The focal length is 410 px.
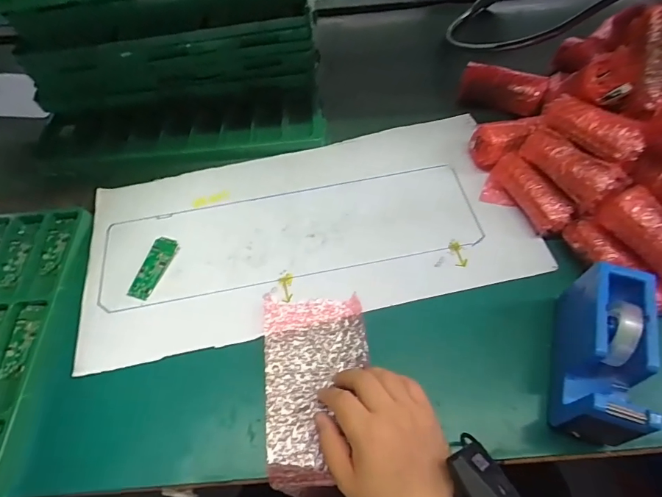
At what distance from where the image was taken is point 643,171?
408mm

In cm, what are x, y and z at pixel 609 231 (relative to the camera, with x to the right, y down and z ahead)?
(27.1, -1.7, 40.3)

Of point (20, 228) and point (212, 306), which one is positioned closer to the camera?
point (212, 306)

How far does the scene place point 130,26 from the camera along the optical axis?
1.787 feet

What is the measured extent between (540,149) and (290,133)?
1.002ft

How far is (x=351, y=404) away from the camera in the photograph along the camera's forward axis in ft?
1.095

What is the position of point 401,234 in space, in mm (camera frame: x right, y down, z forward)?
(81, -16, 475)

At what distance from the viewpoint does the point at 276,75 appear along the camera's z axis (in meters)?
0.576

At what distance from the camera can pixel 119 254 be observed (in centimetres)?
47.4

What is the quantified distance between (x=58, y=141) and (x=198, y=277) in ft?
1.075

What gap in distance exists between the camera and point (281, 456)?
1.148 feet

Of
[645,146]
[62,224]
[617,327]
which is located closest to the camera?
[617,327]

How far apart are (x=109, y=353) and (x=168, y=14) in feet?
1.386

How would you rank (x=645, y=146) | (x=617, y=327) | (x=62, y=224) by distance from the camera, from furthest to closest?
(x=62, y=224)
(x=645, y=146)
(x=617, y=327)

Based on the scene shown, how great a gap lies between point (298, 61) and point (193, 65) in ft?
0.456

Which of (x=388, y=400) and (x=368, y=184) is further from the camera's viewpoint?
(x=368, y=184)

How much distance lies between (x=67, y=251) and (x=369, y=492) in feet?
1.338

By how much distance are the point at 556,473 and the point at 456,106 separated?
0.537 m

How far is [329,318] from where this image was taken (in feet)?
1.362

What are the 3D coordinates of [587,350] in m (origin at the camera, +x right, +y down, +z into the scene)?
(0.199, 0.079, 0.321)

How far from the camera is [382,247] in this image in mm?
465

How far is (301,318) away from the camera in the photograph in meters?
0.414

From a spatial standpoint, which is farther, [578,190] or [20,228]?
[20,228]
